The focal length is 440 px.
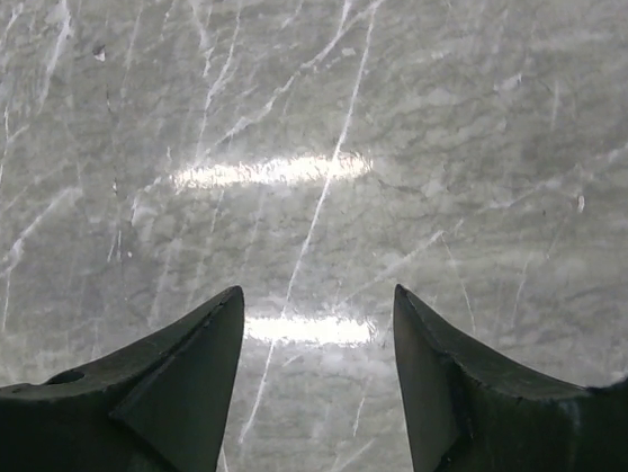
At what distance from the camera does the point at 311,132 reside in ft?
1.011

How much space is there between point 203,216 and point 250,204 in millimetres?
41

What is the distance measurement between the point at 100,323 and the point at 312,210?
0.213 metres

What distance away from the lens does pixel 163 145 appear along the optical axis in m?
0.346

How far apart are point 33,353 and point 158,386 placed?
40.6 centimetres

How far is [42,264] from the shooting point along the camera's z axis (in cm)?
39.5

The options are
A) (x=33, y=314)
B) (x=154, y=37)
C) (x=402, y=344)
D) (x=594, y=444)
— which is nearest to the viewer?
(x=594, y=444)

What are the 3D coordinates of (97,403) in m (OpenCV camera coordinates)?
(-0.030, 0.023, 0.061)

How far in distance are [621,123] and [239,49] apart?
25.2 cm

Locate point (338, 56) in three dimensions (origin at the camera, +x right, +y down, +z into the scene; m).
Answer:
(0.016, -0.120, 0.298)

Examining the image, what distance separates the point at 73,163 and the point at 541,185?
0.358 metres

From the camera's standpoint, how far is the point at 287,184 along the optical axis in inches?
12.46

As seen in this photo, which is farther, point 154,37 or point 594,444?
point 154,37

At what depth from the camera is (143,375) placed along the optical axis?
0.080 m

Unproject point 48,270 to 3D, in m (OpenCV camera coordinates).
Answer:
(-0.232, 0.031, 0.393)

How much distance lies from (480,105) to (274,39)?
148 mm

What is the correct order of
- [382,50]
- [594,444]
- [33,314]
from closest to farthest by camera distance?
[594,444], [382,50], [33,314]

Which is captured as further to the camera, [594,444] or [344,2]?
[344,2]

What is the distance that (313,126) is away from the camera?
307 mm

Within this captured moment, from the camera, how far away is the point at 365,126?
29.6 centimetres

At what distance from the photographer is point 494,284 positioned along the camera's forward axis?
10.91 inches

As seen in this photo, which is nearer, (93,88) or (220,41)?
(220,41)

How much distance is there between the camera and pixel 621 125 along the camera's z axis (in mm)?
248
